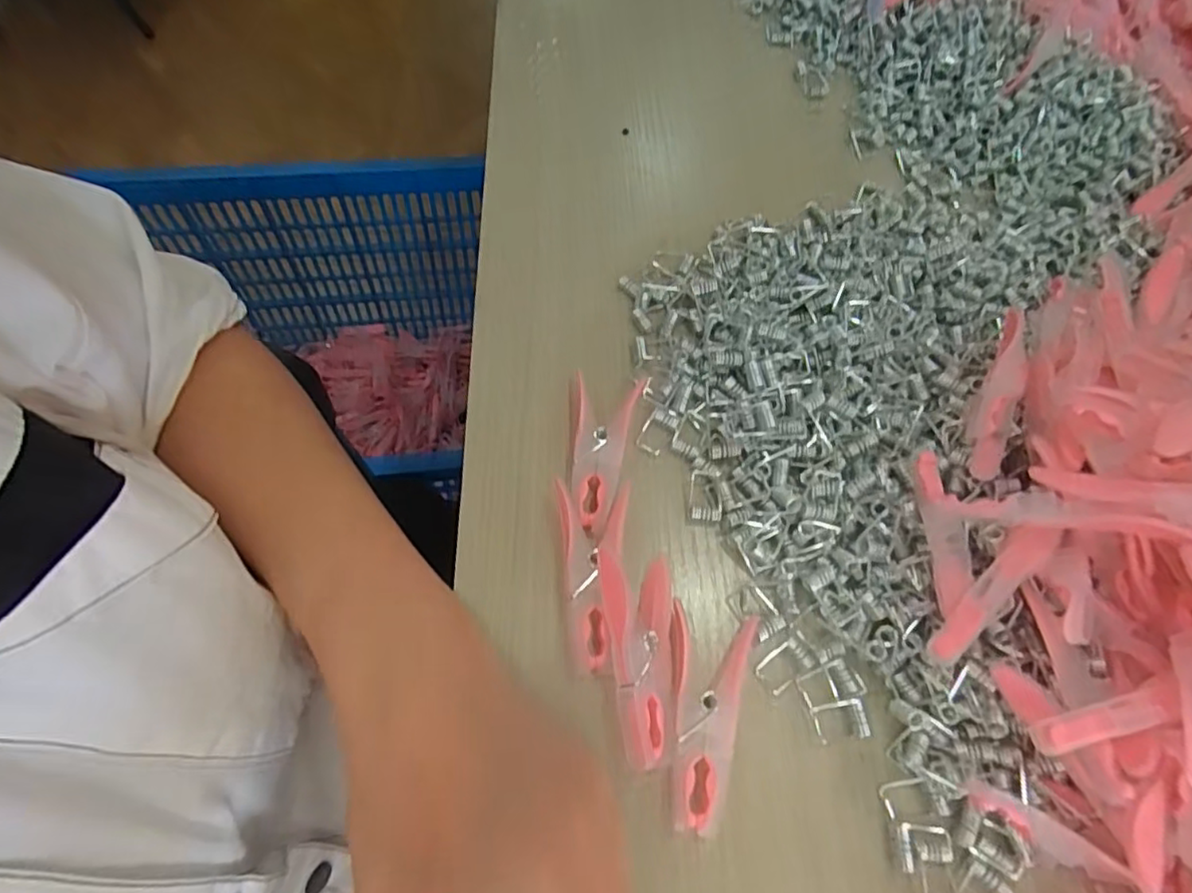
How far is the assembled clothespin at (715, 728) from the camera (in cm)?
24.2
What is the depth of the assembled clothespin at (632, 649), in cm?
24.2
